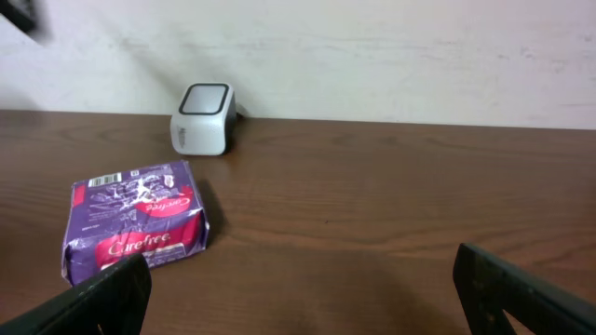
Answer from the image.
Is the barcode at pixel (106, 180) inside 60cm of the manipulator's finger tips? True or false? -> true
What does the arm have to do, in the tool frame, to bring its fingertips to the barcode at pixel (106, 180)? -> left by 20.9cm, down by 8.0cm, forward by 22.1cm
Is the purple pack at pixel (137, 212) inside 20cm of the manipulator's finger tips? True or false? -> false
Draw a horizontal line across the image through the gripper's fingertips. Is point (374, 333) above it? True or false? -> false
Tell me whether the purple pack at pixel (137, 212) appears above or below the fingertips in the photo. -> above
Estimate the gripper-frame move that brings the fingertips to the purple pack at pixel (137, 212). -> left by 15.0cm, down by 8.6cm, forward by 16.6cm
